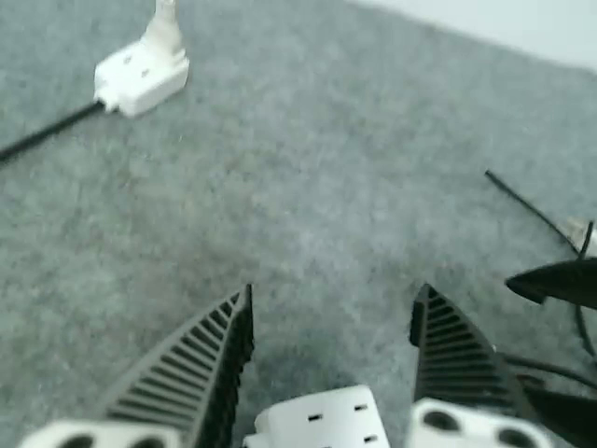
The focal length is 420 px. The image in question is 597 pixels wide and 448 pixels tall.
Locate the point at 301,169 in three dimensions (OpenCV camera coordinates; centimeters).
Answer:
(0.3, -3.6, 26.7)

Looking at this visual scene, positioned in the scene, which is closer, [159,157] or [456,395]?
[456,395]

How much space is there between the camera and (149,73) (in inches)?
9.12

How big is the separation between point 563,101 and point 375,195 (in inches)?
15.60

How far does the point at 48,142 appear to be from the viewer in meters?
0.206

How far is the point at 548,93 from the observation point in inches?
20.41

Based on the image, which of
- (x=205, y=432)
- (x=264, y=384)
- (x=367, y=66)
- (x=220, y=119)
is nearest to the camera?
(x=205, y=432)

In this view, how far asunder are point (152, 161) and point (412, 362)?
0.173 m

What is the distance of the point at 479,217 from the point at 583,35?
44.2 cm

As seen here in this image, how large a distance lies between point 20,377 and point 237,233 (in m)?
0.109

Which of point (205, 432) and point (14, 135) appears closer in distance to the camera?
point (205, 432)

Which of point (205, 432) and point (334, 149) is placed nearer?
point (205, 432)

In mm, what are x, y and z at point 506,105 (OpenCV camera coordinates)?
(224, -129, 451)

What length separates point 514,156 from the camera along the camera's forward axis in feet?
1.294

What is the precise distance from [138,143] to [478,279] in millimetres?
223

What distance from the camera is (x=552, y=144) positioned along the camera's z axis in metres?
0.444

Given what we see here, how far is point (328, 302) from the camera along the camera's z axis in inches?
8.58

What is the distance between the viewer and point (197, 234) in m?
0.210

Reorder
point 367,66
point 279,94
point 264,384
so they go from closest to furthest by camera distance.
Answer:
1. point 264,384
2. point 279,94
3. point 367,66

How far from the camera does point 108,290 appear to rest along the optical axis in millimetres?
178

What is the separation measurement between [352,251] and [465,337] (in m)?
0.149

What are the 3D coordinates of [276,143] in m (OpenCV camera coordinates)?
(-0.013, -0.053, 0.272)

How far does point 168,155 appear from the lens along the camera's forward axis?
0.757 feet
